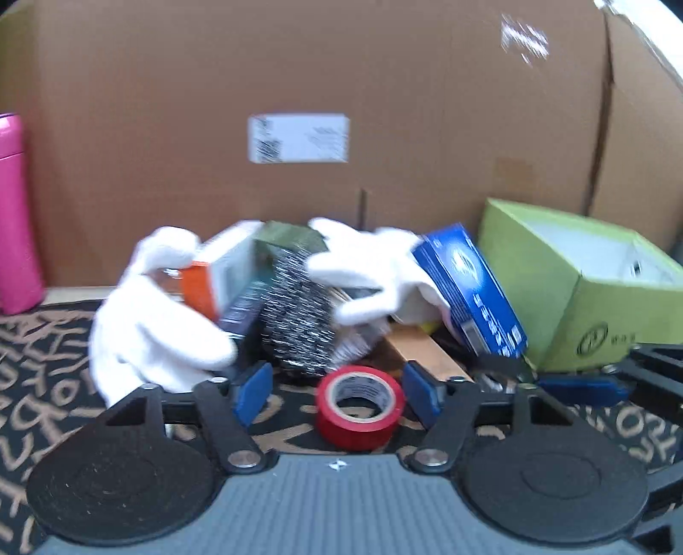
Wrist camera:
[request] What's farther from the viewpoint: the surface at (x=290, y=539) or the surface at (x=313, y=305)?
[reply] surface at (x=313, y=305)
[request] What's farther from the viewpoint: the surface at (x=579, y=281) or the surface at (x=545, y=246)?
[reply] surface at (x=545, y=246)
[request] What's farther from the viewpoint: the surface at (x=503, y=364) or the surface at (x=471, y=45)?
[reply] surface at (x=471, y=45)
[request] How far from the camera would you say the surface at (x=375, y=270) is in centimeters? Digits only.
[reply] 16
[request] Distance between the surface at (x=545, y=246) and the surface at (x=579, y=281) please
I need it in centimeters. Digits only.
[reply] 4
